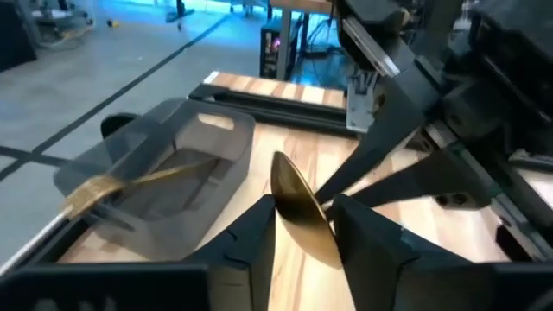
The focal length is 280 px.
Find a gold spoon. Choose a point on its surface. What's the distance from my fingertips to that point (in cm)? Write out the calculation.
Where the fingertips would meet: pixel (305, 207), depth ≈ 11.0 cm
Gold spoon: pixel (298, 207), depth ≈ 9.8 cm
Forward = object depth − fingertip depth = 9.8 − 11.0 = -1.2 cm
Right of the fingertips ≈ -0.3 cm
Down from the fingertips ≈ -0.2 cm
Total distance = √(forward² + right² + down²) = √((-1.2)² + (-0.3)² + (-0.2)²) = 1.3 cm
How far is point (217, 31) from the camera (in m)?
3.522
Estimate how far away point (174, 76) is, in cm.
245.5
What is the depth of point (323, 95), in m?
0.580
